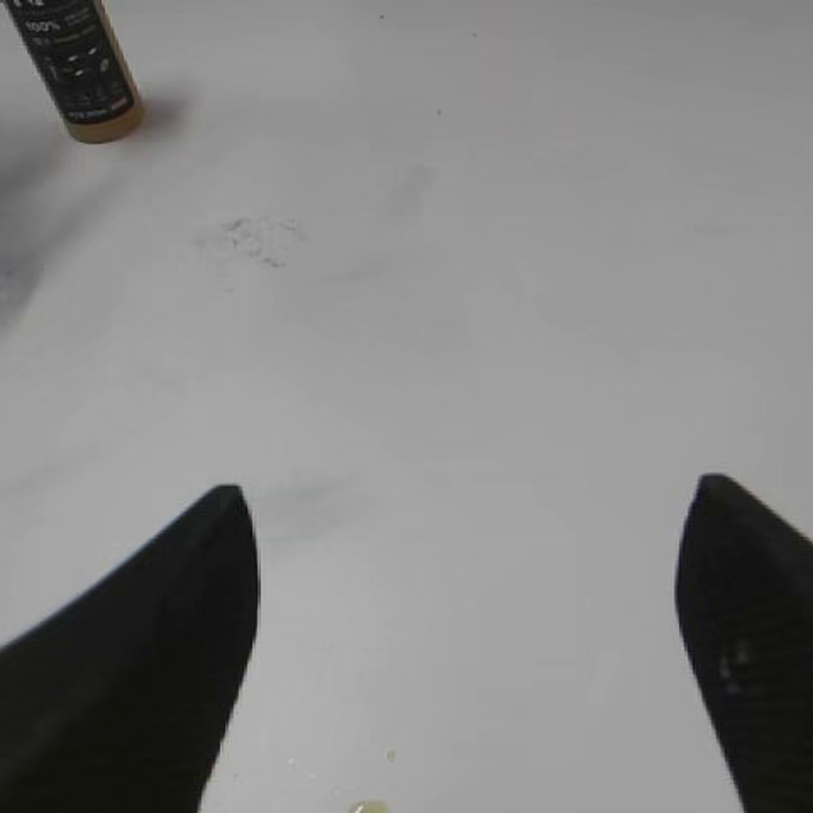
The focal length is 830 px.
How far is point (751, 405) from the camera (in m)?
0.40
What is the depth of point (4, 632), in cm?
33.5
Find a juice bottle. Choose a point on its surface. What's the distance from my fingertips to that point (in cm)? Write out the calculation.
Where the fingertips would meet: pixel (473, 550), depth: about 12.1 cm
Juice bottle: pixel (82, 71), depth: about 48.7 cm
Ahead = object depth - fingertip depth = 48.7 - 12.1 = 36.6 cm
Right of the fingertips: about -23.1 cm
Down from the fingertips: about -20.2 cm
Straight-line distance = sqrt(ahead^2 + right^2 + down^2) = sqrt(36.6^2 + (-23.1)^2 + (-20.2)^2) = 47.8 cm
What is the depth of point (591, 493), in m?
0.37
